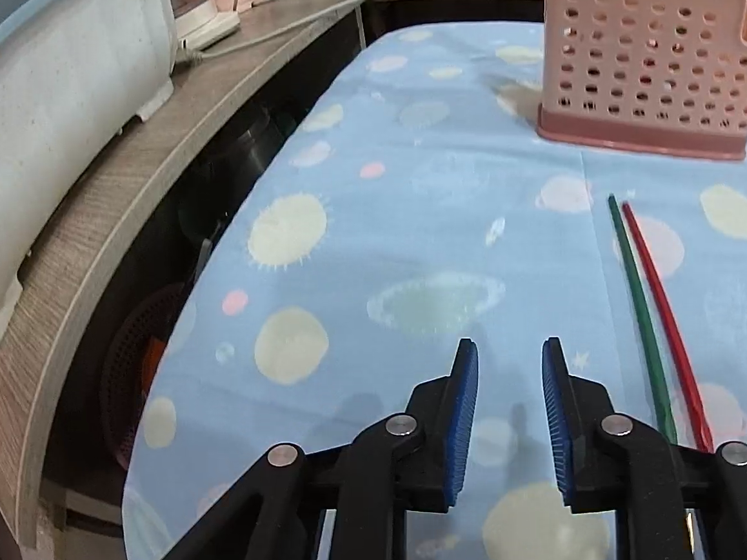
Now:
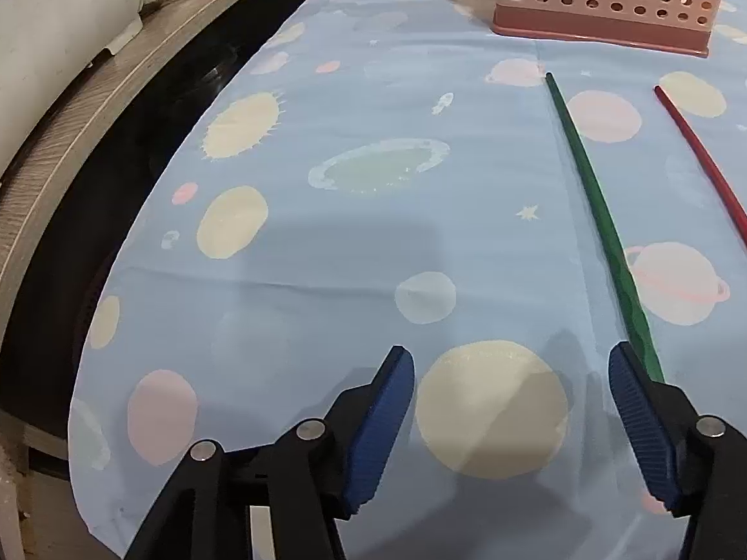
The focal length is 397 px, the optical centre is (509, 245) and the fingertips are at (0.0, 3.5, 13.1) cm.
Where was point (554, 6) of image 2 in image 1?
[600, 114]
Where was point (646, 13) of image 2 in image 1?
[690, 121]
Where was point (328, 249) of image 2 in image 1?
[394, 390]
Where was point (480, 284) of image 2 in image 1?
[537, 431]
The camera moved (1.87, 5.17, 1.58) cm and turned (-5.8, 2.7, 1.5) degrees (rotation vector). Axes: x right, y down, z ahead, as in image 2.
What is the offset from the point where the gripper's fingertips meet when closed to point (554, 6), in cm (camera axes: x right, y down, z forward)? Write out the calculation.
Match in image 1: (600, 114)
Lens distortion: too large to triangulate
Depth by eye ≈ 25.9 cm
Right of the camera ≈ 3.4 cm
Down from the camera ≈ -18.0 cm
From the fingertips = (right, down, depth) - fingertips = (3.4, -18.0, 25.9) - (0.0, 3.5, 13.1) = (3.4, -21.5, 12.8) cm
Would closing now pinch that exact spot? no
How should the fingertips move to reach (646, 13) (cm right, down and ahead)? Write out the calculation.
Match in image 1: (690, 121)
Lens distortion: too large to triangulate
Depth by eye ≈ 25.5 cm
Right of the camera ≈ 10.6 cm
Down from the camera ≈ -17.9 cm
From the fingertips = (right, down, depth) - fingertips = (10.6, -17.9, 25.5) - (0.0, 3.5, 13.1) = (10.6, -21.4, 12.4) cm
Would closing now pinch that exact spot? no
